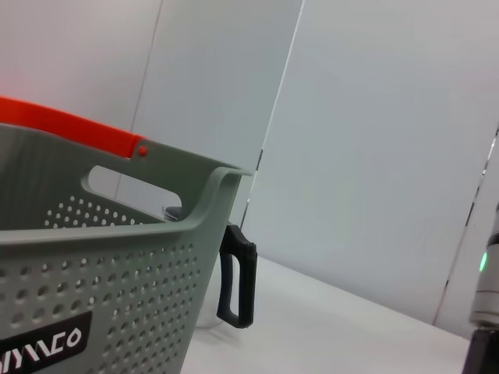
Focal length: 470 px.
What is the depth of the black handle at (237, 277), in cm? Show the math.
Actual size ≈ 10.5 cm
Endpoints: (235, 326), (239, 229)
Size in the image = √((239 − 235)² + (326 − 229)²) = 97 px
Distance from the camera = focal length × actual size ÷ size in the image = 470 × 10.5 ÷ 97 = 50.9 cm
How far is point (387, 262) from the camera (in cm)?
84.5
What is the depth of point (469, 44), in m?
0.801
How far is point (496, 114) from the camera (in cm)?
78.3
